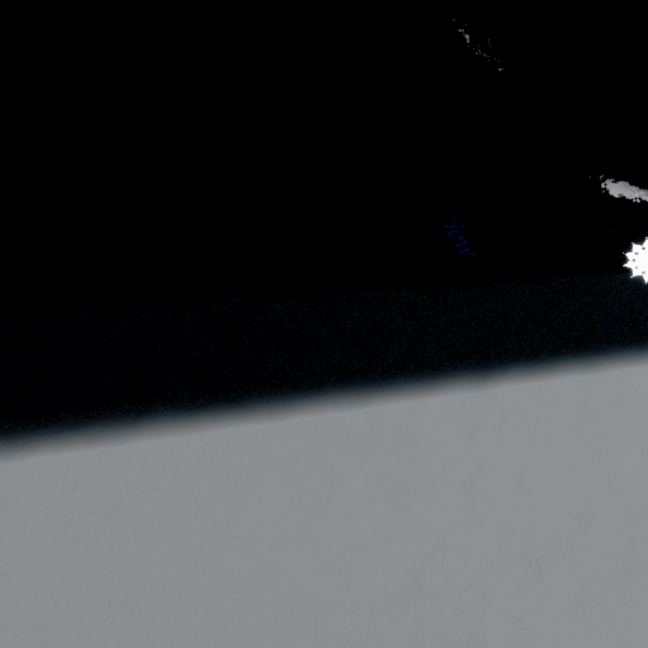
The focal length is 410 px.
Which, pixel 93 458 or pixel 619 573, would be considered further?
pixel 619 573

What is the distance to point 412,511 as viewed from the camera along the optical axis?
1.56 m

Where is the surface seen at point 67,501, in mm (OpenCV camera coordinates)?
(-869, 602, 1359)

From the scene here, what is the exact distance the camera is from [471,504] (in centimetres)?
161

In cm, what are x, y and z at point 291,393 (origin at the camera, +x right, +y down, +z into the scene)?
(-14, 30, 173)

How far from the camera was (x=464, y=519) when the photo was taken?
158 centimetres

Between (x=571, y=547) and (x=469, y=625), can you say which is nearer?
(x=469, y=625)

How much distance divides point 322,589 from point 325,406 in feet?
2.08

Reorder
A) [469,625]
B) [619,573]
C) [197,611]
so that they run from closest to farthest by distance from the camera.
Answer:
[197,611], [469,625], [619,573]

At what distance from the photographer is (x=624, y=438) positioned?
191 centimetres

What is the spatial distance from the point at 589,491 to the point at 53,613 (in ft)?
6.48

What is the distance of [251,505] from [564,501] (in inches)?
49.3

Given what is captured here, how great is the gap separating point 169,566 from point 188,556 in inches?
2.5

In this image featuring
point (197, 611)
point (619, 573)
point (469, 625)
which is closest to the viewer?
point (197, 611)

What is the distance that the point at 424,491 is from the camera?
161 cm

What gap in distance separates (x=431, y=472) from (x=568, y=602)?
1.99 feet

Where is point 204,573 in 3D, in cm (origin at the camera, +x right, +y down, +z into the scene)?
(-39, 81, 133)

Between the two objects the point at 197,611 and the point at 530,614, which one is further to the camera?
the point at 530,614

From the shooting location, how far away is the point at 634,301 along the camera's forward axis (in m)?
2.45

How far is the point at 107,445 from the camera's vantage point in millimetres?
1484

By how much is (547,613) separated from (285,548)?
36.4 inches

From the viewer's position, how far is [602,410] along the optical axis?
6.48 feet

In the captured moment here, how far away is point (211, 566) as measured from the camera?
1.34 m
